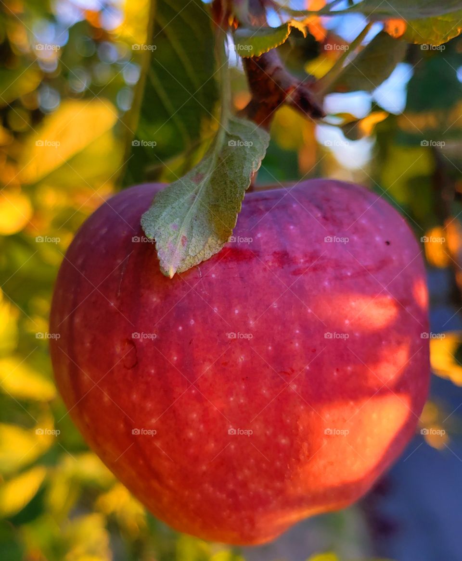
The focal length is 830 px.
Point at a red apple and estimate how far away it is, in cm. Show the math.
Location: (247, 356)
Endpoints: (64, 395), (427, 319)
Size in pixels = sqrt((427 - 64)**2 + (395 - 319)**2) = 371 px
Real size ~ 7.8 cm
Distance from the camera = focal length * real size / size in pixels = 830 * 7.8 / 371 = 17.5 cm
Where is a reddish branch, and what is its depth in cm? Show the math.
Location: (276, 90)
Endpoints: (243, 67), (319, 118)
Size in pixels = sqrt((319 - 243)**2 + (118 - 67)**2) = 92 px
Real size ~ 2.0 cm
Distance from the camera = focal length * real size / size in pixels = 830 * 2.0 / 92 = 18.0 cm
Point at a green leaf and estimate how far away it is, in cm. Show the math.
Location: (205, 200)
Endpoints: (160, 269), (256, 125)
Size in pixels = sqrt((256 - 160)**2 + (269 - 125)**2) = 173 px
Real size ~ 3.5 cm
Distance from the camera = focal length * real size / size in pixels = 830 * 3.5 / 173 = 16.8 cm
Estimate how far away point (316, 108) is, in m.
0.186
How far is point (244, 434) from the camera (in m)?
0.173
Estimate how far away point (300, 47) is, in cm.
27.5
